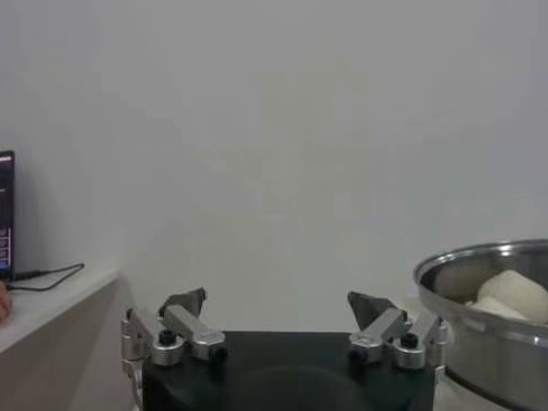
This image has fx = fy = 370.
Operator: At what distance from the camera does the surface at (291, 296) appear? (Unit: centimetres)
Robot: approx. 70.4 cm
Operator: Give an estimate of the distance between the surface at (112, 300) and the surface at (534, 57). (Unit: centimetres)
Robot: approx. 89.4 cm
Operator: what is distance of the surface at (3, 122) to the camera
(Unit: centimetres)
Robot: approx. 71.5 cm
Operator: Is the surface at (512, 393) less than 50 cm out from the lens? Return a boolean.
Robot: true
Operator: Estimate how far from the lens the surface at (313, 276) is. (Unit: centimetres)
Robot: approx. 69.8 cm
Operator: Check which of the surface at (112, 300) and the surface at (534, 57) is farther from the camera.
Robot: the surface at (112, 300)
